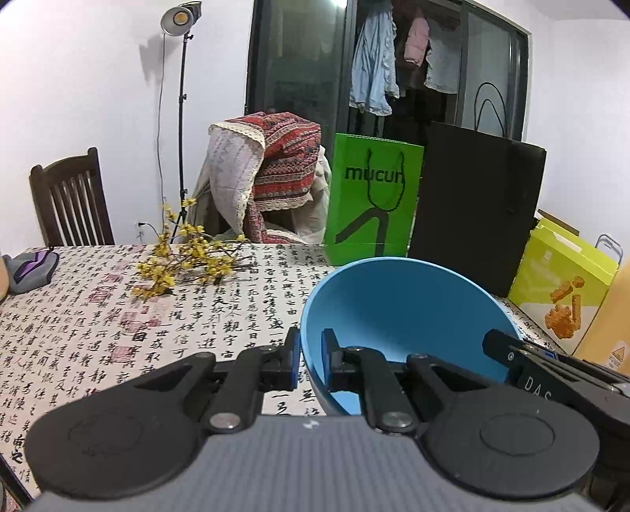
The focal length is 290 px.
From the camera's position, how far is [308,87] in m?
1.797

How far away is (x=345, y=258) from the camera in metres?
0.644

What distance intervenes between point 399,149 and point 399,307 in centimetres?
42.3

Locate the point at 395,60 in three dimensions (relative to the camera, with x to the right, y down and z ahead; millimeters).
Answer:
(766, -1878, 2208)

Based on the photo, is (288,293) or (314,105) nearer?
(288,293)

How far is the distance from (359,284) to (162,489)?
198 millimetres

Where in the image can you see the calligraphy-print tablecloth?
[117, 327]

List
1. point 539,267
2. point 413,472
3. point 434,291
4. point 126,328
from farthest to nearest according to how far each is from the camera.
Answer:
point 539,267 > point 126,328 > point 434,291 > point 413,472

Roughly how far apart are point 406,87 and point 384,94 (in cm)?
43.2

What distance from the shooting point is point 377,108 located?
7.722 feet

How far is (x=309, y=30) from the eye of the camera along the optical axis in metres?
1.590

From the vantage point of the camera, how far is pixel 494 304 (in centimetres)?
19.0

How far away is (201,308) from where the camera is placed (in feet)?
1.535

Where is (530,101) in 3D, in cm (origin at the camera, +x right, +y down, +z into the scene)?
(199.9, -148.1, 185.5)

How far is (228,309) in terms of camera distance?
474mm

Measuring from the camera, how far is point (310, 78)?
5.794 feet

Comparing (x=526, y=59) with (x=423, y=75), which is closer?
(x=526, y=59)

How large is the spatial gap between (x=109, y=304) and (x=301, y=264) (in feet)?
1.327
